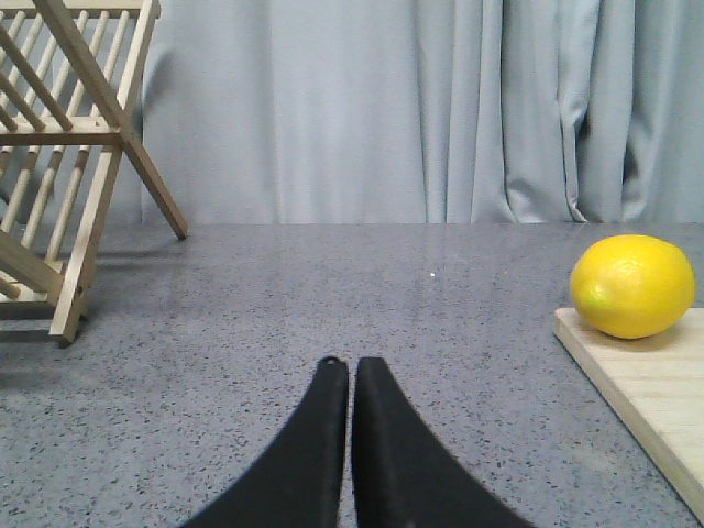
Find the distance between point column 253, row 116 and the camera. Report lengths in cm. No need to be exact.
about 68cm
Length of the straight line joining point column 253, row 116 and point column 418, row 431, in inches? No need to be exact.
about 25in
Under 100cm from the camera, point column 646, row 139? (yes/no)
yes
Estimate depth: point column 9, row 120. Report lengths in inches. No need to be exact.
about 17in
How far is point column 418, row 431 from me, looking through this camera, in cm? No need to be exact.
about 8cm
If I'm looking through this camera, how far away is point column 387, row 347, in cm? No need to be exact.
about 38cm
